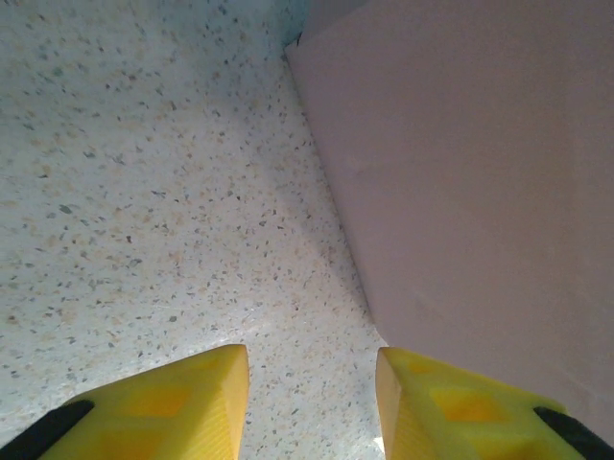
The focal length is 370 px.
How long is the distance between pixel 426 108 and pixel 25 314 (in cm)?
18.7

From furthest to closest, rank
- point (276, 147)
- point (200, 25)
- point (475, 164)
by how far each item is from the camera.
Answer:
point (276, 147) > point (200, 25) > point (475, 164)

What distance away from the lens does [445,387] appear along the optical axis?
69 millimetres

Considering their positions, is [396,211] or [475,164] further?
[396,211]

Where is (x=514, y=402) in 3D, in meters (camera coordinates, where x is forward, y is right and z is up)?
(0.064, 0.036, -0.030)

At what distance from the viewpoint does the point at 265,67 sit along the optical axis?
0.675 feet

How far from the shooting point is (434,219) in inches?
6.33

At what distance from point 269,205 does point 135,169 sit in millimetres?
74

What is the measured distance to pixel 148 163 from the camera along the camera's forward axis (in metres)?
0.180

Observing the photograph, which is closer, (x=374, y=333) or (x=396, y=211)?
(x=396, y=211)

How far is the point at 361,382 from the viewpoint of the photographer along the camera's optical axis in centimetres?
28.0

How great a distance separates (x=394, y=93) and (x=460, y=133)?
3.3 centimetres

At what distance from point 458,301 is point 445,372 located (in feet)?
0.347

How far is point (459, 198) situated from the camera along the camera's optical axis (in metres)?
0.142

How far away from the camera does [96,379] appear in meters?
0.180

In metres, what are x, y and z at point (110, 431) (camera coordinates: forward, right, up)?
(0.057, -0.030, -0.031)

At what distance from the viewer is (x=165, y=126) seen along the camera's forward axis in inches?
7.16
